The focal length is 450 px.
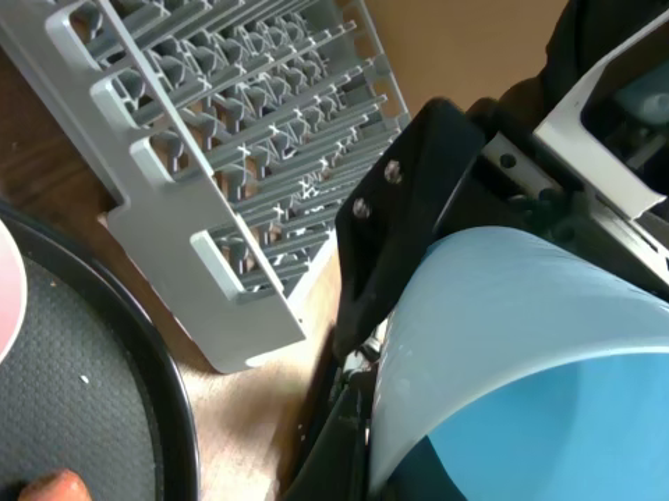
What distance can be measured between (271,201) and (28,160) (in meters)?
0.180

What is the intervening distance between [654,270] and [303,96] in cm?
48.2

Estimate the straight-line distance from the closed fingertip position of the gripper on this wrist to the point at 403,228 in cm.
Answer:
5.4

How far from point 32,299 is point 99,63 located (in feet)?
0.495

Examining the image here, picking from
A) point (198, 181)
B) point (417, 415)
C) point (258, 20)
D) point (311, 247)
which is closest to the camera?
point (417, 415)

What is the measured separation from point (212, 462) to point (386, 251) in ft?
1.038

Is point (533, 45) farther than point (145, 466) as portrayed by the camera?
Yes

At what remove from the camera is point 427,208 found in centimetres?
13.0

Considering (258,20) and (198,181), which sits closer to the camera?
(198,181)

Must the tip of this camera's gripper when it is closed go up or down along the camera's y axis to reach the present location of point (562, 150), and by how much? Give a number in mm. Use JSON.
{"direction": "up", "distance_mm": 69}

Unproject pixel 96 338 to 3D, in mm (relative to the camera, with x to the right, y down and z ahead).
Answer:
(-157, 59, 315)

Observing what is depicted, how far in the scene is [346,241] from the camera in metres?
0.158

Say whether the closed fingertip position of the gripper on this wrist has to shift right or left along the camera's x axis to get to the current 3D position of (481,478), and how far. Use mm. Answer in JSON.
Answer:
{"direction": "right", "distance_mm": 29}

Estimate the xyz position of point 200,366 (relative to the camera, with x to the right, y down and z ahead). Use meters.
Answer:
(-0.109, 0.096, 0.383)

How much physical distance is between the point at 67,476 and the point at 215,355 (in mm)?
140

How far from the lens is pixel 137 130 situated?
0.307 meters

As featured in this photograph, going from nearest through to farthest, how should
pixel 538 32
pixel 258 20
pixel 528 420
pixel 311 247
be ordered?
pixel 528 420 → pixel 311 247 → pixel 258 20 → pixel 538 32

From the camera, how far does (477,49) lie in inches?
28.40

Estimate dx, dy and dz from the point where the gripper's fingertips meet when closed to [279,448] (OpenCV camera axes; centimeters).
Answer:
(-6.0, 15.6, 34.4)

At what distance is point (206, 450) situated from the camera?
369mm

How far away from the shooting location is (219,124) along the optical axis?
0.444 m

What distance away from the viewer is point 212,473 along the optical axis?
0.369 metres

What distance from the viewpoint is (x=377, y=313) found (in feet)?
0.405

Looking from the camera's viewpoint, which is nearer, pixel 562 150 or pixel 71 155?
pixel 562 150

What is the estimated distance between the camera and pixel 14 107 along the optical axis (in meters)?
0.311

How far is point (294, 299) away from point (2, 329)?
0.191 m

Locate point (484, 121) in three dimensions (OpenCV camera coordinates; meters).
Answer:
(0.053, -0.046, 0.156)
